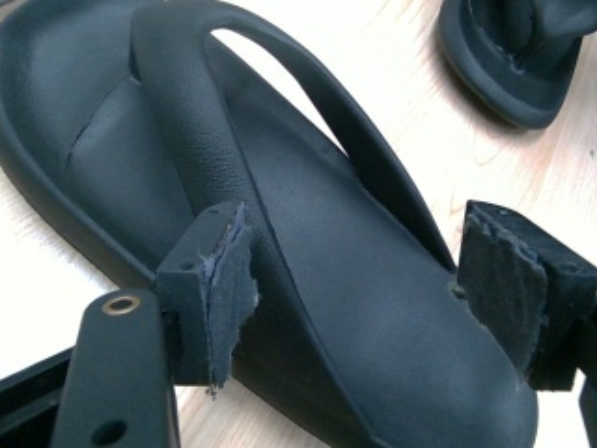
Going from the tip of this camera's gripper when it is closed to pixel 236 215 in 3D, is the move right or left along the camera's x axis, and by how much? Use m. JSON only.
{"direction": "left", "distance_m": 0.029}

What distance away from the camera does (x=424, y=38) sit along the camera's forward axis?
0.29 m

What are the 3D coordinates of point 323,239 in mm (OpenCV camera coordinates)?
(11, 7, 174)

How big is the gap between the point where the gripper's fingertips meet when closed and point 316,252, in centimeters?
6.1

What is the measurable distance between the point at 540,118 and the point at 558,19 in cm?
6.7

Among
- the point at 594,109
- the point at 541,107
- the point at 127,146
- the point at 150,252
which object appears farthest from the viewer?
the point at 594,109

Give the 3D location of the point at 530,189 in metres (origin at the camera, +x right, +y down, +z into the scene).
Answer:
(0.153, -0.023, 0.259)

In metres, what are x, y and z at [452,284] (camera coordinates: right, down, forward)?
(0.069, 0.027, 0.179)

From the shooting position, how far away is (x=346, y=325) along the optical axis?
0.16 meters

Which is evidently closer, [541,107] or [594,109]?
[541,107]

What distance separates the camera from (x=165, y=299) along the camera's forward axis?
0.07 m

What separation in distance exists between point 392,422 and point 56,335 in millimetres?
126

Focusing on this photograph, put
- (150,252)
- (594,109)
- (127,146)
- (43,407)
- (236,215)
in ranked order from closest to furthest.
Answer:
(43,407), (236,215), (150,252), (127,146), (594,109)

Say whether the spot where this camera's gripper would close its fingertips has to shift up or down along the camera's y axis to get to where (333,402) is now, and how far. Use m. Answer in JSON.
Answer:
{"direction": "down", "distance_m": 0.060}

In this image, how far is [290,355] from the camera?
138 mm

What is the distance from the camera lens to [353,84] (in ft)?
0.81

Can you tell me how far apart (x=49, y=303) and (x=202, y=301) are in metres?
0.11

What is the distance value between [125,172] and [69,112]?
0.04 m

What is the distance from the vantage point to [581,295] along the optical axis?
68 millimetres

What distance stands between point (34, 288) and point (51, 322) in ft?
0.05

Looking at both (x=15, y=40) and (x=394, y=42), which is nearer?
(x=15, y=40)

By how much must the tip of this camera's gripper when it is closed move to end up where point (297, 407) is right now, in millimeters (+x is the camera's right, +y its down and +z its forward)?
(-15, 64, 34)

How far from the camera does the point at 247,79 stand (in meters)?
0.19

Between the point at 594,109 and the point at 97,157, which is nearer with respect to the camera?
the point at 97,157

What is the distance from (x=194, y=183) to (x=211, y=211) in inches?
1.75

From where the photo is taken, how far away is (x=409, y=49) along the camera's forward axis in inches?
10.98

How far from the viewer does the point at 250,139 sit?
183 millimetres
